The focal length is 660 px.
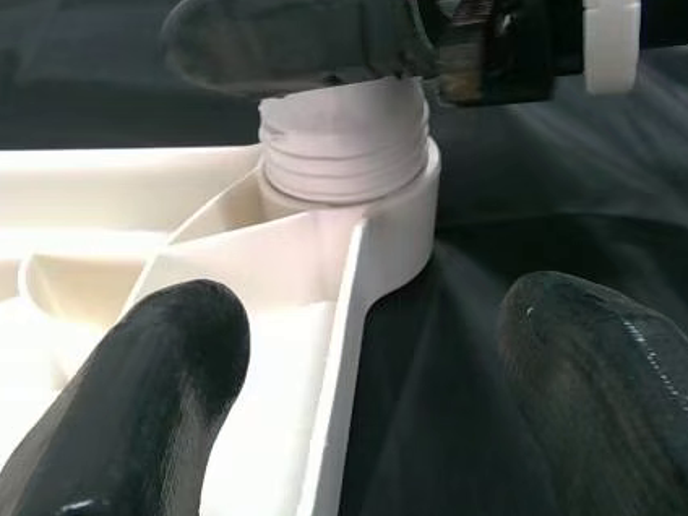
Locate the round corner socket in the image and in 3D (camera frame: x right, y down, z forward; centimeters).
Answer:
(401, 234), at (1.7, -0.7, 19.2)

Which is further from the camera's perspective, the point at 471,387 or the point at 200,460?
the point at 471,387

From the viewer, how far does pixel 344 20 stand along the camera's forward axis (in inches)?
5.26

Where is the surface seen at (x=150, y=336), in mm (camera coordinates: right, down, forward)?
(-22, 9, 75)

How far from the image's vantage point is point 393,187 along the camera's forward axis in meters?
0.186

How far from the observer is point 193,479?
7.3 centimetres

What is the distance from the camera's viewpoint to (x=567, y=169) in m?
0.240

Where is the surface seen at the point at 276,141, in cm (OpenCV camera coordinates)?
(-1.8, -3.2, 18.1)

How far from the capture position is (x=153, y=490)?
6.0 centimetres

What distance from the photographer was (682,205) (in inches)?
8.64

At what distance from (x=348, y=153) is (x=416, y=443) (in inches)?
3.00

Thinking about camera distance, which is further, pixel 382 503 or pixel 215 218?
pixel 215 218

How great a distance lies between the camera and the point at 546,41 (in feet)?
0.442

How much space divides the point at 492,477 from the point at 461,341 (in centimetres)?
4.2

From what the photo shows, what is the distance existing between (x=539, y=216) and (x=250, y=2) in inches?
4.87

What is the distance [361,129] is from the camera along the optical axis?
17.3 cm

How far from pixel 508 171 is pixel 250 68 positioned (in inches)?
4.93

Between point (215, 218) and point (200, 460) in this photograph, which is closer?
point (200, 460)
